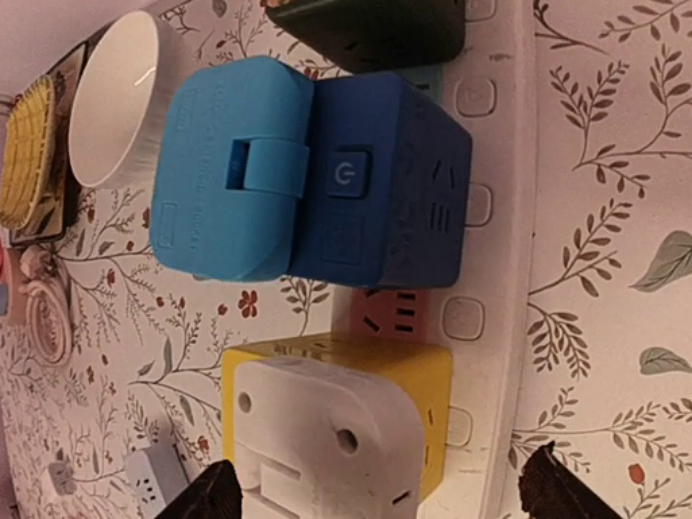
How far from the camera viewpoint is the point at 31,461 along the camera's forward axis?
514 millimetres

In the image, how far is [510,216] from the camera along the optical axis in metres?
0.154

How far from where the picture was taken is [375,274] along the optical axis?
0.116 meters

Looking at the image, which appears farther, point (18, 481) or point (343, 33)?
point (18, 481)

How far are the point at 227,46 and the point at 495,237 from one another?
234 millimetres

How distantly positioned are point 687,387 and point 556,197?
95 millimetres

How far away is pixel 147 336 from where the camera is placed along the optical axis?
32.3cm

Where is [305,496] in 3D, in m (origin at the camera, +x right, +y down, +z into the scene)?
(-0.010, 0.057, 0.101)

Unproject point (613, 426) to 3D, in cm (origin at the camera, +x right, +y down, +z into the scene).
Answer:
(10.6, 6.8, 15.5)

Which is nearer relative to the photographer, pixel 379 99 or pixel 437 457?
pixel 379 99

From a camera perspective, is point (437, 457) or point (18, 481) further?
point (18, 481)

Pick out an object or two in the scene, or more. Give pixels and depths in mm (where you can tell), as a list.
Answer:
- glossy yellow cube socket [346,367]
- white strip [498,266]: 157 mm
- white plug [328,467]: 97 mm

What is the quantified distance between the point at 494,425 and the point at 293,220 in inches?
4.05

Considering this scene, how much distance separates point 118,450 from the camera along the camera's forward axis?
1.166 feet

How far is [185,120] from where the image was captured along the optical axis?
13.7 centimetres

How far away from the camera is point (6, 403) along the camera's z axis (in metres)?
0.576

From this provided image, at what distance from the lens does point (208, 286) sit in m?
0.284

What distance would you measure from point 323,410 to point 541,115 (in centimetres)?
15.0
